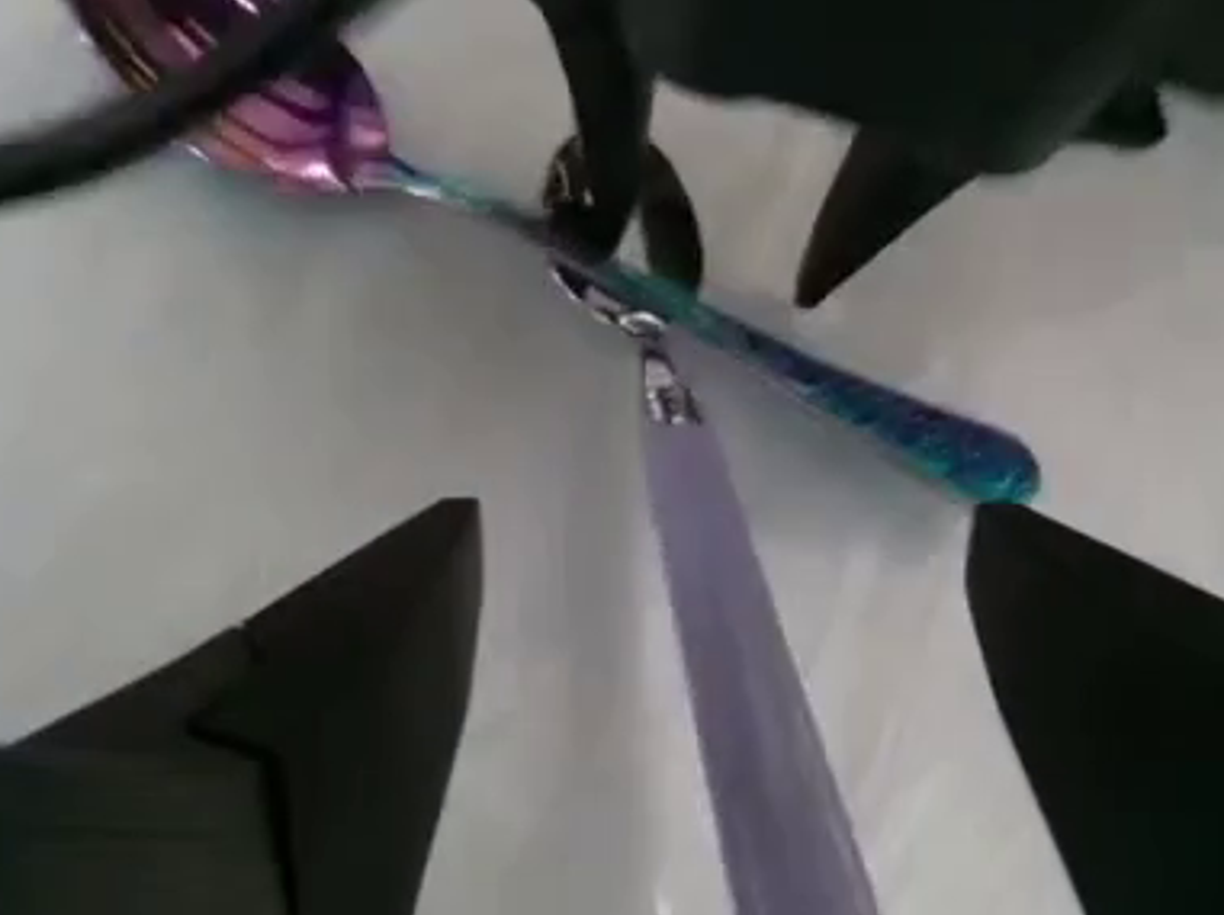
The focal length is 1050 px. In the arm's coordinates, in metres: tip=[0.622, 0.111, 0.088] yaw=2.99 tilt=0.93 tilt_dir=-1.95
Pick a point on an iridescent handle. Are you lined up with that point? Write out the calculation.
Iridescent handle: at (807, 377)
Going straight down, the gripper lands at: (571, 708)
Offset right in the image ≈ 0.044 m
Offset up in the image ≈ 0.064 m
Image right, in the arm's axes = (cos(yaw), sin(yaw)) = (cos(2.99), sin(2.99)) = (-0.989, 0.151)
Image up, in the arm's axes = (-sin(yaw), cos(yaw)) = (-0.151, -0.989)
Move = offset right · image right + offset up · image up = 0.044 · (-0.989, 0.151) + 0.064 · (-0.151, -0.989) = (-0.053, -0.057) m
Goal = tip + move = (0.622, 0.111) + (-0.053, -0.057) = (0.569, 0.054) m
Length of the move = √((-0.053)² + (-0.057)²) = 0.078 m
Lined up (within 0.02 m)? 0.078 ≥ 0.02, so no
